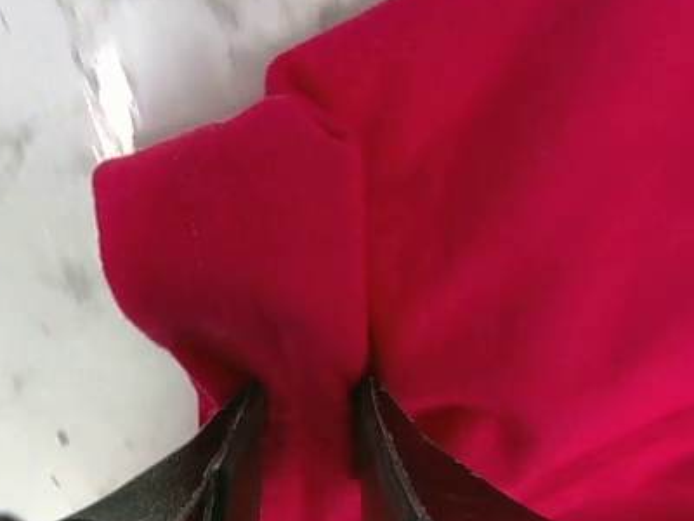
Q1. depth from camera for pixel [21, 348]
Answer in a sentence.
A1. It's 143 mm away.

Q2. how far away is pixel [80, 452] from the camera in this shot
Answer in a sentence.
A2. Its depth is about 153 mm.

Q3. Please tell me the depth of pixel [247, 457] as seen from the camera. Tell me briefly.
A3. Looks like 112 mm.

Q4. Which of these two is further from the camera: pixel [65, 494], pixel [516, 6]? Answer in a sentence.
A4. Pixel [65, 494] lies farther out.

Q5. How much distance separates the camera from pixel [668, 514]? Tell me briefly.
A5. Looks like 162 mm.

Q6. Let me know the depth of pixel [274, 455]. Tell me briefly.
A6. Maybe 149 mm.

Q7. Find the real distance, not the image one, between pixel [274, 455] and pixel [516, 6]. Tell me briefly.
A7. Around 103 mm.

